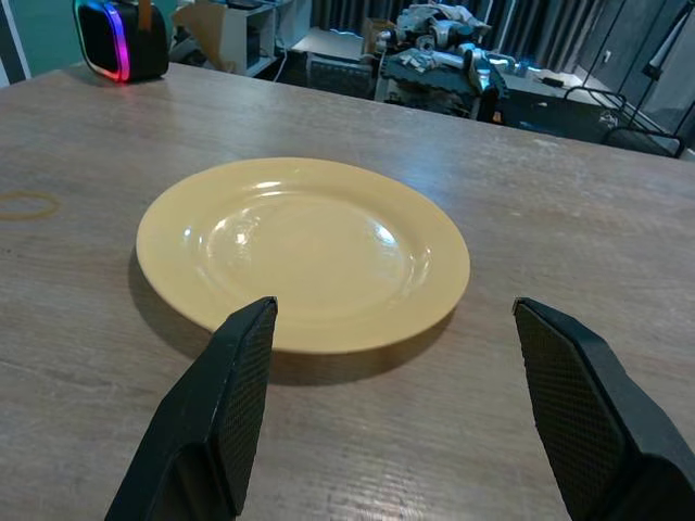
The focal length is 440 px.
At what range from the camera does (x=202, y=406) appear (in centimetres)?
7.1

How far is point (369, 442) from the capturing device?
0.186 m

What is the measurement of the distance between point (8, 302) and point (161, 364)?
0.090 meters

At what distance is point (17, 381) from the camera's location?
0.185 meters

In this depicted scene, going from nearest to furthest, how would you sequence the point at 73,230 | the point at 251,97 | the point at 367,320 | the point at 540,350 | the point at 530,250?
1. the point at 540,350
2. the point at 367,320
3. the point at 73,230
4. the point at 530,250
5. the point at 251,97

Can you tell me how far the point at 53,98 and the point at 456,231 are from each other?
1.458 ft

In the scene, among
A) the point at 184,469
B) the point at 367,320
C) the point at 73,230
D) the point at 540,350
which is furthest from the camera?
the point at 73,230

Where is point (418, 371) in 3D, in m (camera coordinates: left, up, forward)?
(-0.036, -0.060, 0.221)

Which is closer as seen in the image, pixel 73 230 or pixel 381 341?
pixel 381 341

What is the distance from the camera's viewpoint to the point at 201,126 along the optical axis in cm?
44.4

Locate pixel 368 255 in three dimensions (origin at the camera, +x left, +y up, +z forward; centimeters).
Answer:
(-1.3, -0.1, 27.9)

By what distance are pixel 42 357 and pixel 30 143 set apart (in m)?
0.255

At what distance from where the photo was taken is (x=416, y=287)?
24.6 cm

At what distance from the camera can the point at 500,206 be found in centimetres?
38.9

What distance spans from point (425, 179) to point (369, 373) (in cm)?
24.2

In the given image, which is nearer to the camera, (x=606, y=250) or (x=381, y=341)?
(x=381, y=341)

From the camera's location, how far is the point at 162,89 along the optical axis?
0.523 meters

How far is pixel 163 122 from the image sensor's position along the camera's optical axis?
44.1 centimetres

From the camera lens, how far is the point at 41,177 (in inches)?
12.66

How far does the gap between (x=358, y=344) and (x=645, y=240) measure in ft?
1.021

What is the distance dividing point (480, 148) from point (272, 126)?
0.234m

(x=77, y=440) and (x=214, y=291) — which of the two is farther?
(x=214, y=291)

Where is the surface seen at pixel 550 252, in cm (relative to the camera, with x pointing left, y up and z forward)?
(-15.7, 0.1, 34.1)
